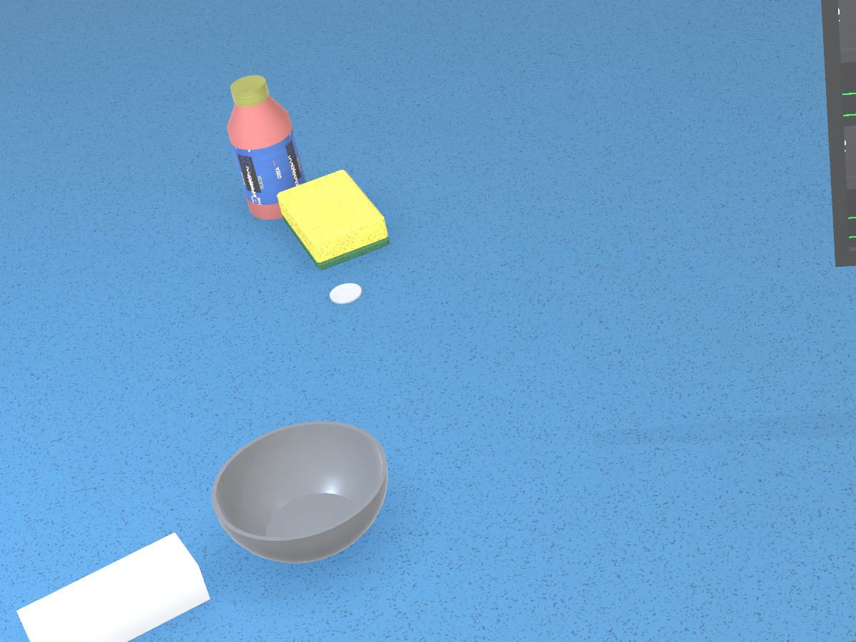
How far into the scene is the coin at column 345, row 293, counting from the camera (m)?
It's 1.36 m away.
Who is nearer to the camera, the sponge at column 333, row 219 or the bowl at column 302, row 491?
The bowl is nearer.
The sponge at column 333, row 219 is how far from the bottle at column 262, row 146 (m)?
Somewhere around 0.09 m.
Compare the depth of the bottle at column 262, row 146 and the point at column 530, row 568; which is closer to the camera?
The point at column 530, row 568 is in front.
